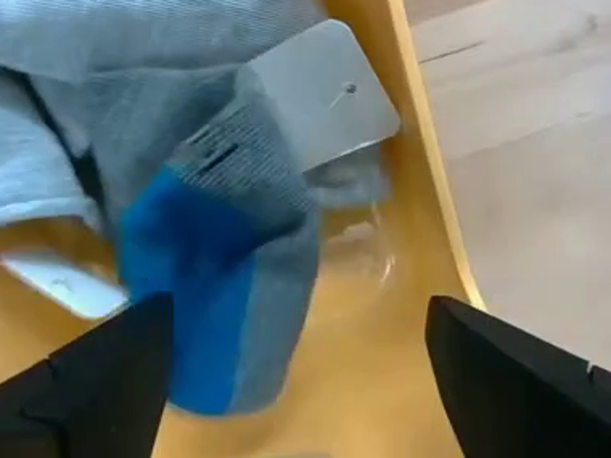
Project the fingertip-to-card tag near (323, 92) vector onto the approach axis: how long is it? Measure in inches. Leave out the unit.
1.6
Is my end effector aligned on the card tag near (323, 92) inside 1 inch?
Nope
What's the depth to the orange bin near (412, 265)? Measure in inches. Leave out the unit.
6.7
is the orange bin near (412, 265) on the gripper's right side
Yep
